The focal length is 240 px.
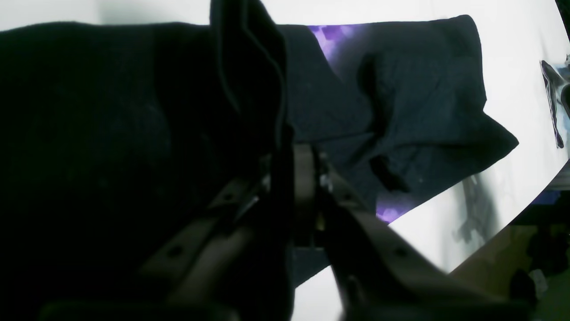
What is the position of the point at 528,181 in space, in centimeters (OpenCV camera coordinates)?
(41.1, 3.1, 40.9)

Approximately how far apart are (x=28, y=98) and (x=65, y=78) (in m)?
0.017

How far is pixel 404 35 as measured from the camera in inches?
8.90

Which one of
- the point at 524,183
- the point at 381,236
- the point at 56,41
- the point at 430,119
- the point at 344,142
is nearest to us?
the point at 381,236

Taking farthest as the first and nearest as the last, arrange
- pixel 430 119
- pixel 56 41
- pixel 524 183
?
1. pixel 524 183
2. pixel 430 119
3. pixel 56 41

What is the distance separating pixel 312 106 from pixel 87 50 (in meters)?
0.124

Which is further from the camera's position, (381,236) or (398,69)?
(398,69)

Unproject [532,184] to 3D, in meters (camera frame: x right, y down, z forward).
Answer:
(0.429, 0.038, 0.420)

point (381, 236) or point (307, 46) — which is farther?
point (307, 46)

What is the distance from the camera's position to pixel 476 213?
0.983 feet

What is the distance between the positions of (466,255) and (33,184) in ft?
1.235

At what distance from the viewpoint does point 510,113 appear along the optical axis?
38.0cm

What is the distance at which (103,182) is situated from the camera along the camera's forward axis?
11.4cm

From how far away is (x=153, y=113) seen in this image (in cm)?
12.4

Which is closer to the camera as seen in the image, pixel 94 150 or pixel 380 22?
pixel 94 150

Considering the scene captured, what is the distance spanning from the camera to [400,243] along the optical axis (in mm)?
64

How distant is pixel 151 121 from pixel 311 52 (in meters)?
0.114

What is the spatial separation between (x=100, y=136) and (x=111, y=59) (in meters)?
0.040

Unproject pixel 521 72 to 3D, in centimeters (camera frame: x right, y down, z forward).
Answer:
(40.6, -16.0, 41.7)

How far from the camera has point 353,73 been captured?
19.5cm

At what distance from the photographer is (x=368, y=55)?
0.665 ft

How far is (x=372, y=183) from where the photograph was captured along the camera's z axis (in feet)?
0.628

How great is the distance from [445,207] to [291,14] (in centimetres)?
24.7
